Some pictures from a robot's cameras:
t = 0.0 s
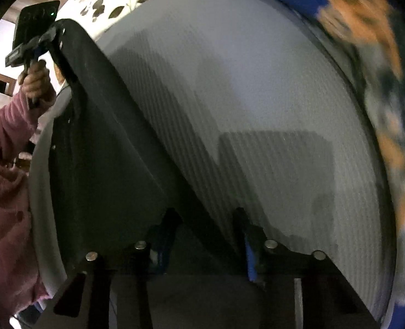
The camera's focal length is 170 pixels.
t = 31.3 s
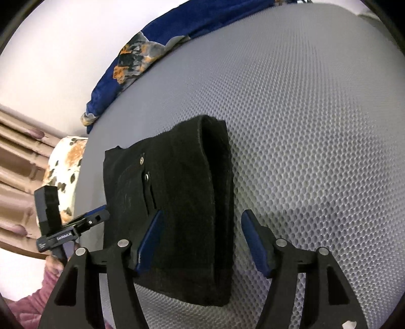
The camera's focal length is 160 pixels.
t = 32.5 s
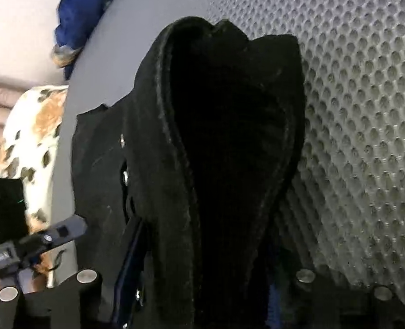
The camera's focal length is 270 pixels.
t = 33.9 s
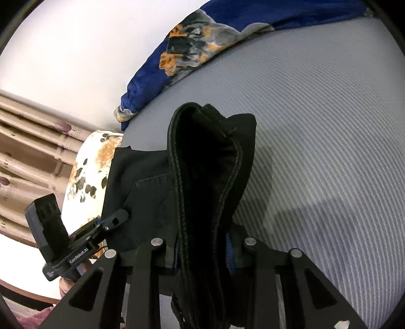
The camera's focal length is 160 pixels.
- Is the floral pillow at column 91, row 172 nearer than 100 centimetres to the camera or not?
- Yes.
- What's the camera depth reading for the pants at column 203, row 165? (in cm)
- The depth of the pants at column 203, row 165 is 9.6 centimetres.
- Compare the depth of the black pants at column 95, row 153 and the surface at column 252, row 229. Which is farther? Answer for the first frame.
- Between the surface at column 252, row 229 and the black pants at column 95, row 153, the one that lies farther from the camera is the black pants at column 95, row 153.
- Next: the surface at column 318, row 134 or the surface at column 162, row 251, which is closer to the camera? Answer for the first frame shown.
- Of the surface at column 318, row 134 and the surface at column 162, row 251, the shallower in depth is the surface at column 162, row 251.
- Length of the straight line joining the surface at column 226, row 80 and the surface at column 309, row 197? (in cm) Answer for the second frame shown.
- Measured in 3D, the distance from the surface at column 226, row 80 to the surface at column 309, row 197 is 19.1 centimetres.
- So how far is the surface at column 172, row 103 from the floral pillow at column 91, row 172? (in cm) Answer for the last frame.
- The direct distance between the surface at column 172, row 103 and the floral pillow at column 91, row 172 works out to 56.9 centimetres.
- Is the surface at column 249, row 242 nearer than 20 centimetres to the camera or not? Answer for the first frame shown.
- Yes.
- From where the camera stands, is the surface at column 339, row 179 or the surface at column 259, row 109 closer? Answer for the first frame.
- Of the surface at column 339, row 179 and the surface at column 259, row 109, the shallower in depth is the surface at column 339, row 179.
